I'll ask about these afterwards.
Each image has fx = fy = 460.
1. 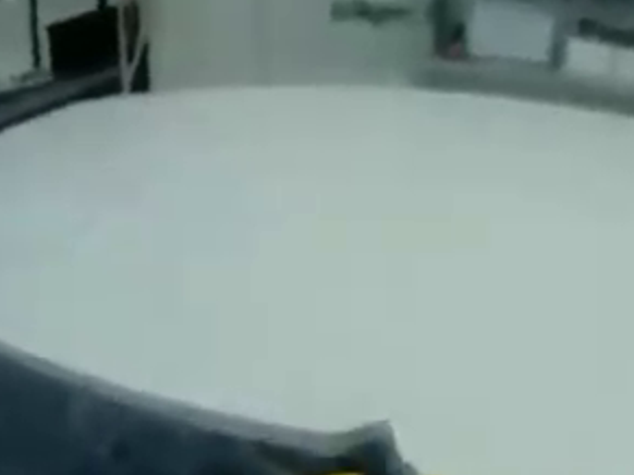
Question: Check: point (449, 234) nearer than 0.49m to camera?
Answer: Yes

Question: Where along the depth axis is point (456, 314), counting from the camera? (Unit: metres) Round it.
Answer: 0.19

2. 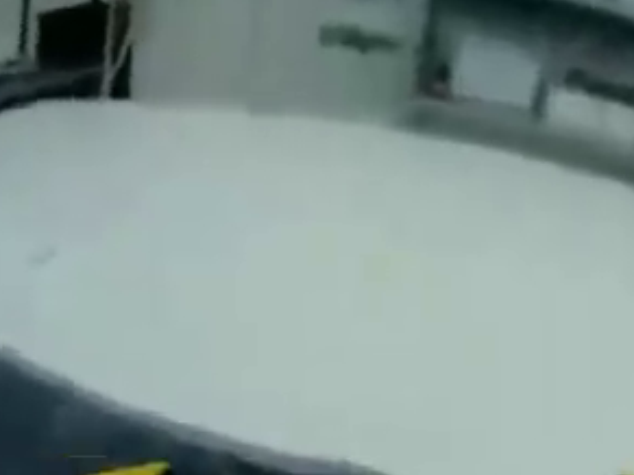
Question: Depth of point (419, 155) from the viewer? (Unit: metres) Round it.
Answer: 0.58

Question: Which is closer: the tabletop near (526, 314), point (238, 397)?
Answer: point (238, 397)

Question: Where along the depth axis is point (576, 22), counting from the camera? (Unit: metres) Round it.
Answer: 1.90

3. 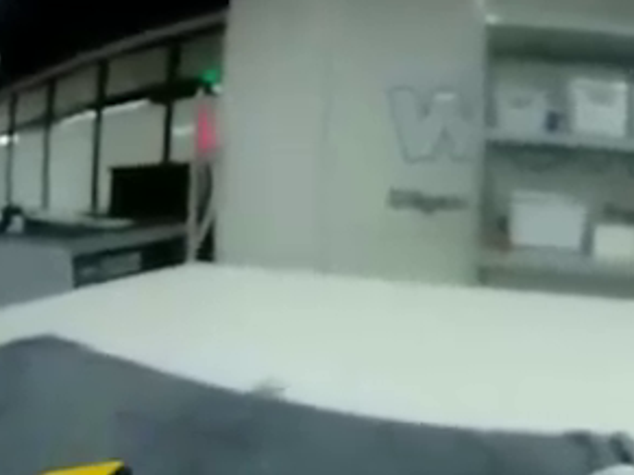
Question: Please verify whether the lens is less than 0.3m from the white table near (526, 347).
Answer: No

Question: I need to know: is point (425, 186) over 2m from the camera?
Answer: Yes

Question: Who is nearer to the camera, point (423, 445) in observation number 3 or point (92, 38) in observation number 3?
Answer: point (423, 445) in observation number 3

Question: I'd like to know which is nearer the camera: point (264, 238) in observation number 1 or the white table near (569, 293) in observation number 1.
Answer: white table near (569, 293) in observation number 1

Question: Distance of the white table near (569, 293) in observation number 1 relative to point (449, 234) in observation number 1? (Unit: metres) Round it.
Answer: 0.08

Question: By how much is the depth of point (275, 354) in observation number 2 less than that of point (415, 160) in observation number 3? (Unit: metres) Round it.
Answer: 2.48

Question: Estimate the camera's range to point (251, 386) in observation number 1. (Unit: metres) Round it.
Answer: 0.16

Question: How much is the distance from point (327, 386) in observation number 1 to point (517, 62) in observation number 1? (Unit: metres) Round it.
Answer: 1.99

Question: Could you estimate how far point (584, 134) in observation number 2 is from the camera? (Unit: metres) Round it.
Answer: 1.69

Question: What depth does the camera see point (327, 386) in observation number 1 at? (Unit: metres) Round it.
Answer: 0.15

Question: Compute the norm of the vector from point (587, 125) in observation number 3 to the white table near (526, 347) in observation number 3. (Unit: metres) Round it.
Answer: 1.57

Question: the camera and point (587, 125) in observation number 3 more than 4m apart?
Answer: No

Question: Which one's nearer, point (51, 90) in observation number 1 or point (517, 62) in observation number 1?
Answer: point (517, 62) in observation number 1

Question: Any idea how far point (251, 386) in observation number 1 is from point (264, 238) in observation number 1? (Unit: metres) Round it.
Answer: 0.12

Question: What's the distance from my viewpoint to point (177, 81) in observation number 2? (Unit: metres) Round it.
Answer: 2.52

